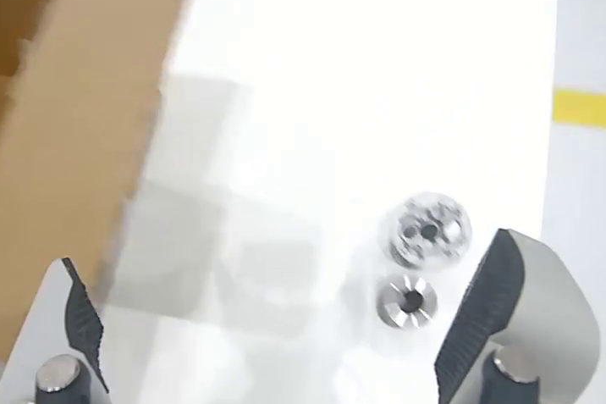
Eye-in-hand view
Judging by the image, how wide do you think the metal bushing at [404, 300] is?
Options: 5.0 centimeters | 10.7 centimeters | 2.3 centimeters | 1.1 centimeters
5.0 centimeters
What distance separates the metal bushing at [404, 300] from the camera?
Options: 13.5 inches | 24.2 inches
13.5 inches
